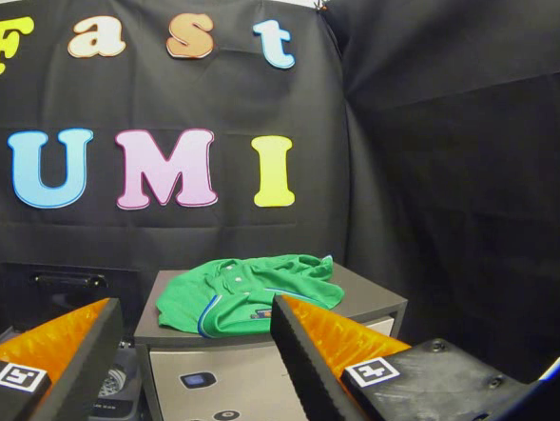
Prompt: From where the camera is, is the spot at pixel (237, 91) the more distant one compared to the handle at (67, 280)? Answer yes or no.
Response: Yes

Prompt: please estimate depth for the spot at pixel (5, 189)
Use cm. A rough figure will do.
Response: Around 75 centimetres

Prompt: Need depth of the spot at pixel (191, 272) from the camera. Use cm. A rough figure will do.
Response: Around 53 centimetres

Prompt: Tell me how far into the scene the spot at pixel (353, 267) sits, measured from the camera. Use cm. A rough figure will do.
Response: Around 118 centimetres

